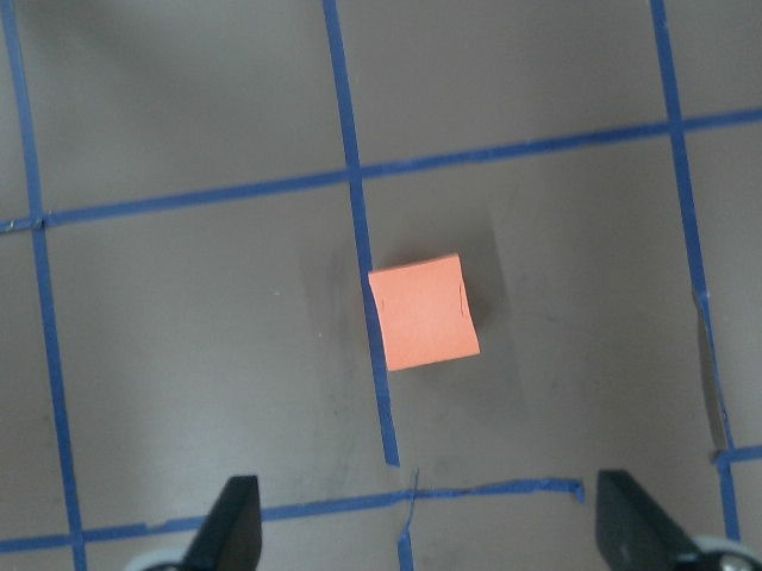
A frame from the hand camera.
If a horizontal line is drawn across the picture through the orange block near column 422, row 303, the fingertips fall below it.
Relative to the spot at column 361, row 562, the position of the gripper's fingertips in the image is higher.
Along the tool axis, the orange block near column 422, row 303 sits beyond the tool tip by 0.20 metres.
